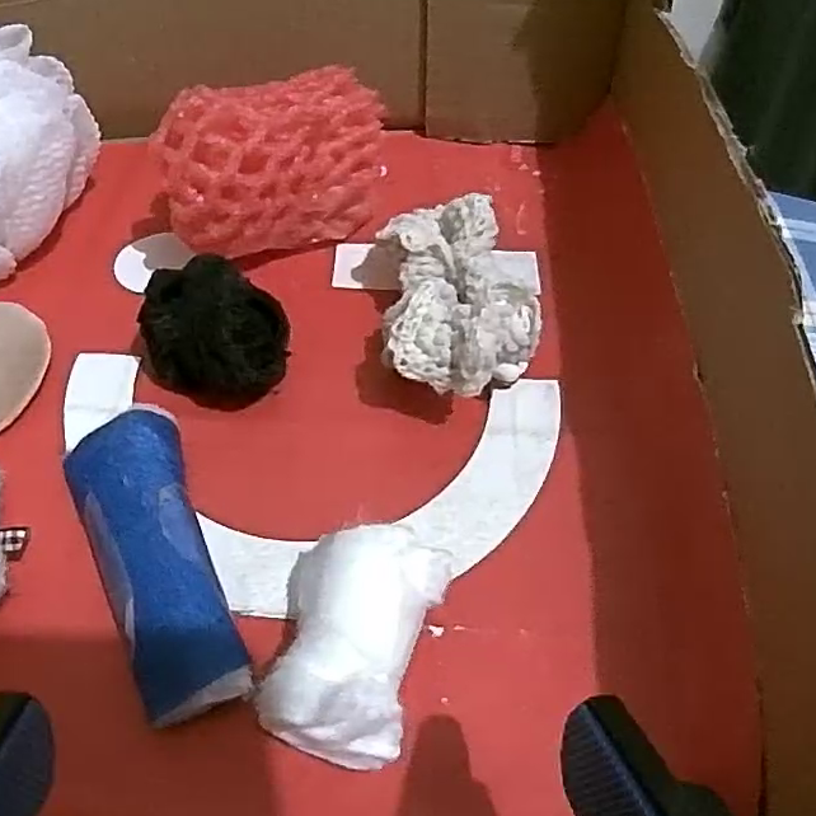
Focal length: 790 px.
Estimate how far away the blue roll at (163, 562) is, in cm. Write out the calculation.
Actual span ~ 2.6 cm
Edges: (102, 583), (206, 548)
Span in the image = sqrt((206 - 102)**2 + (583 - 548)**2) = 110 px
Depth = focal length * actual span / span in the image = 790 * 2.6 / 110 = 18.7 cm
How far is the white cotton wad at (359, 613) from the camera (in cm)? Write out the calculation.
Actual span ~ 5.0 cm
Edges: (318, 757), (385, 525)
Span in the image = sqrt((385 - 318)**2 + (757 - 525)**2) = 241 px
Depth = focal length * actual span / span in the image = 790 * 5.0 / 241 = 16.4 cm
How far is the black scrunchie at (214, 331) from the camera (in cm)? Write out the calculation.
Actual span ~ 3.9 cm
Edges: (139, 317), (289, 337)
Span in the image = sqrt((289 - 139)**2 + (337 - 317)**2) = 151 px
Depth = focal length * actual span / span in the image = 790 * 3.9 / 151 = 20.4 cm
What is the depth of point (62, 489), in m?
0.200
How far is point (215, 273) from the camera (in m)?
0.192
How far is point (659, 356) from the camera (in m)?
0.186
